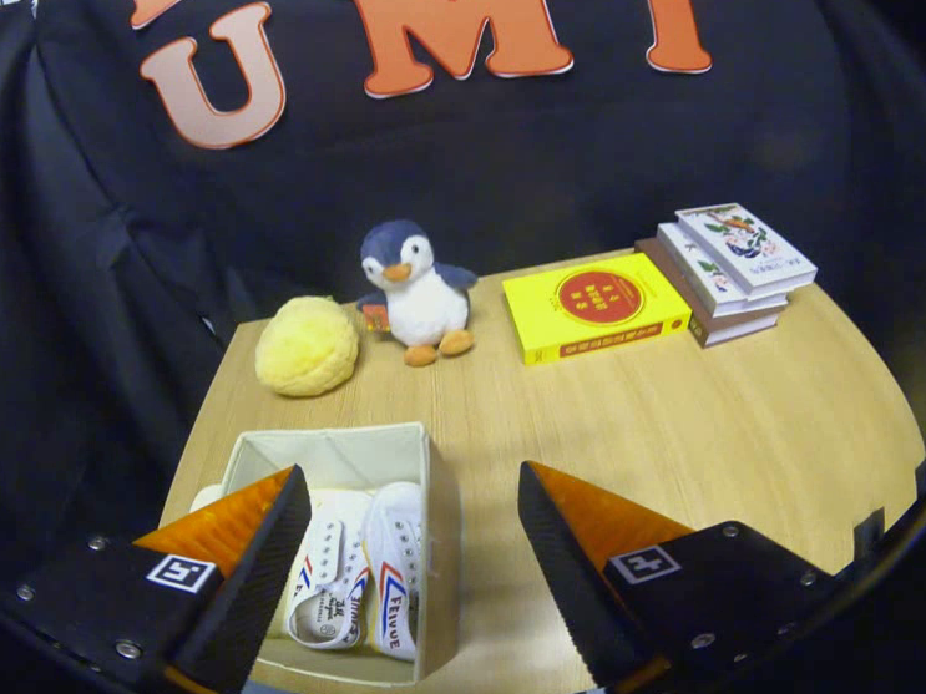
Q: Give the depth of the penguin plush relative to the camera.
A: Its depth is about 566 millimeters.
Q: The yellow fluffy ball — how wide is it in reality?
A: Close to 152 millimeters.
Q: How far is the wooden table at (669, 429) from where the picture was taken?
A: About 394 millimeters from the camera.
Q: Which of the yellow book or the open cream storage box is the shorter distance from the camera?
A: It looks like the open cream storage box is nearer.
